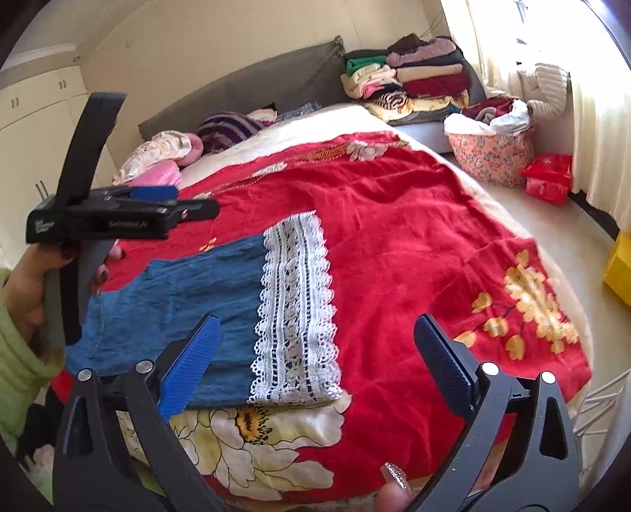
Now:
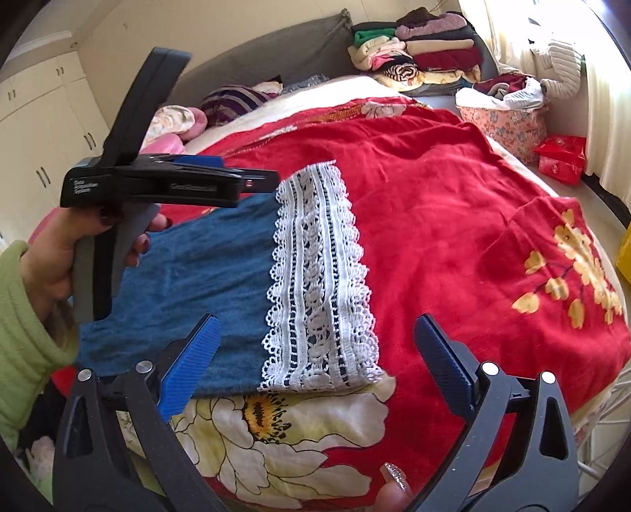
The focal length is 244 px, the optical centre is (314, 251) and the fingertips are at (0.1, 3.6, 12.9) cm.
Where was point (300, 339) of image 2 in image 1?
[280, 364]
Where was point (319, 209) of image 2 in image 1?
[299, 257]
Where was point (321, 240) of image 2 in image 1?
[298, 285]
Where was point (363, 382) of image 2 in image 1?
[327, 398]
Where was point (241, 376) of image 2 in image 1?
[234, 392]
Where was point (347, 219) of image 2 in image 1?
[321, 267]
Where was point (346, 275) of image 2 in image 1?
[316, 315]
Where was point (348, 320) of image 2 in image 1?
[315, 351]
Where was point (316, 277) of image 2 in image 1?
[293, 316]
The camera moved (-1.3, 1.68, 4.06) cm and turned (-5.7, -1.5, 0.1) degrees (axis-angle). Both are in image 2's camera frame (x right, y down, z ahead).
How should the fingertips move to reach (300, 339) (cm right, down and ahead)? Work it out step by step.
Same point in image 1: (280, 364)
Lens distortion: too large to triangulate
Depth ≈ 13.5 cm
Right of the camera ≈ -0.8 cm
Down from the camera ≈ 5.1 cm
Offset = (right, down, depth) − fingertips = (-0.8, 5.1, 13.5) − (0.1, 3.6, 12.9) = (-0.9, 1.5, 0.6) cm
Is that point where the fingertips would close? maybe
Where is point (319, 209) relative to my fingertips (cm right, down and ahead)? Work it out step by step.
Same point in image 1: (299, 257)
Lens distortion: small
Without the rotation = (299, 257) rotated by (5.7, 1.5, -0.1) degrees = (305, 233)
Disparity in y = 233 − 209 = 24 px
Pixels from centre = 233 − 251 = -18 px
Depth = (focal length × move down − pixels from centre × move ahead) ÷ disparity = (244 × 1.68 − (-18) × 4.06) ÷ 24 = (409.92 − (-73.08)) ÷ 24 = 483 ÷ 24 = 20.1 cm
Right of the camera = (x − centre x) × depth ÷ focal length = (319 − 314) × 20.1 ÷ 244 = 0.4 cm
Down from the camera = (y − centre y) × depth ÷ focal length = (209 − 251) × 20.1 ÷ 244 = -3.5 cm
Offset = (right, down, depth) − fingertips = (0.4, -3.5, 20.1) − (0.1, 3.6, 12.9) = (0.3, -7.1, 7.2) cm
Is that point where the fingertips would close? no
